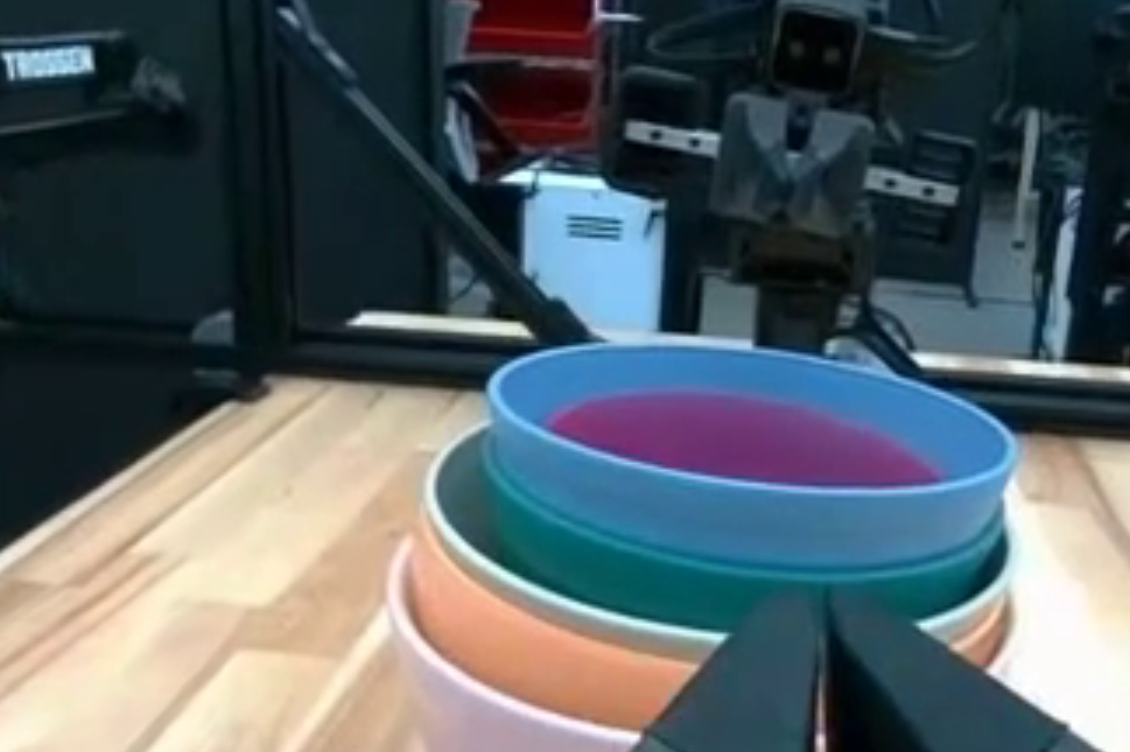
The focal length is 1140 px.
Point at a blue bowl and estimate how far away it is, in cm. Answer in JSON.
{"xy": [732, 519], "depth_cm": 26.1}
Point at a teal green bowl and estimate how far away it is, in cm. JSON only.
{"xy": [662, 585], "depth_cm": 26.5}
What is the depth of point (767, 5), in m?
0.58
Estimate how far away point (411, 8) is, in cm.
169.8
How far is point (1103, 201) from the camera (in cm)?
254.4
